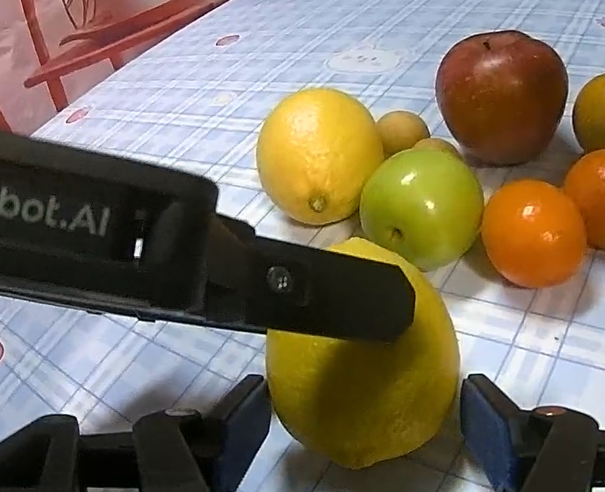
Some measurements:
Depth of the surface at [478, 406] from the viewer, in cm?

About 11.6 centimetres

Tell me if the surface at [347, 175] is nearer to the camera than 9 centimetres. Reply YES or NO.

NO

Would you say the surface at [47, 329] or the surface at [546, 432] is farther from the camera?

The surface at [47, 329]

